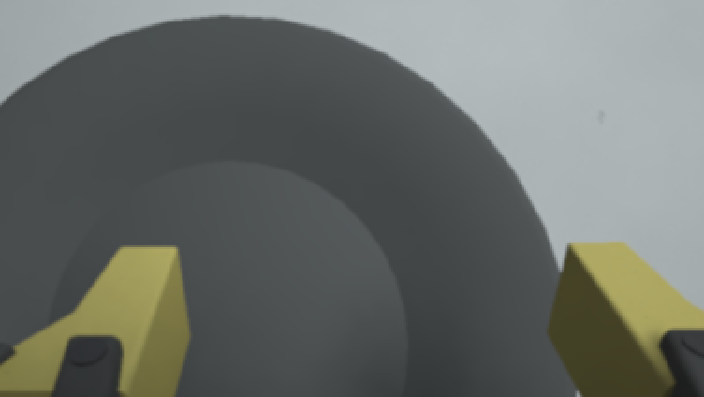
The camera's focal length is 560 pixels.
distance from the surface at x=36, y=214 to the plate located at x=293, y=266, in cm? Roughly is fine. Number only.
8
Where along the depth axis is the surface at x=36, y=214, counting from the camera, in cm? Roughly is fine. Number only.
17
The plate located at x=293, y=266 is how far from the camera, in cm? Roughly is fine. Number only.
18
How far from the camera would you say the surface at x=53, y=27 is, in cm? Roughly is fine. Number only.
19
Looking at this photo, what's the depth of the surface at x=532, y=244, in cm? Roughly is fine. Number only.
16
